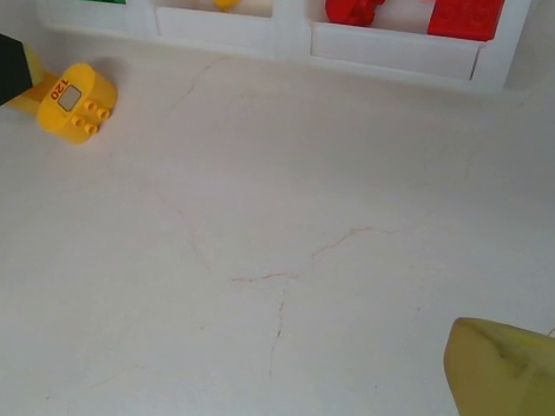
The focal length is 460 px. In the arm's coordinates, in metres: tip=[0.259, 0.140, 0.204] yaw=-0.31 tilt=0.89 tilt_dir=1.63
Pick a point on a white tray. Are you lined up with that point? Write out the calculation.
White tray: at (279, 25)
Where the gripper would land if lowered vertically: (354, 339)
Gap right in the image ~ -0.021 m
Gap up in the image ~ 0.179 m
Image right, in the arm's axes = (cos(yaw), sin(yaw)) = (cos(-0.31), sin(-0.31)) = (0.952, -0.305)
Image up, in the arm's axes = (-sin(yaw), cos(yaw)) = (0.305, 0.952)
Move = gap right * image right + gap up * image up = -0.021 * (0.952, -0.305) + 0.179 * (0.305, 0.952) = (0.035, 0.177) m
Goal = tip + move = (0.259, 0.140) + (0.035, 0.177) = (0.294, 0.317) m
Length of the move = sqrt(0.035**2 + 0.177**2) = 0.180 m
Lined up (within 0.02 m)? 0.180 >= 0.02, so no
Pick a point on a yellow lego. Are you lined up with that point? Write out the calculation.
Yellow lego: at (80, 101)
Where the gripper would land if lowered vertically: (354, 339)
Gap right in the image ~ -0.186 m
Gap up in the image ~ 0.172 m
Image right, in the arm's axes = (cos(yaw), sin(yaw)) = (cos(-0.31), sin(-0.31)) = (0.952, -0.305)
Image up, in the arm's axes = (-sin(yaw), cos(yaw)) = (0.305, 0.952)
Move = gap right * image right + gap up * image up = -0.186 * (0.952, -0.305) + 0.172 * (0.305, 0.952) = (-0.125, 0.220) m
Goal = tip + move = (0.259, 0.140) + (-0.125, 0.220) = (0.134, 0.360) m
Length of the move = sqrt((-0.125)**2 + 0.220**2) = 0.253 m
Lined up (within 0.02 m)? 0.253 >= 0.02, so no
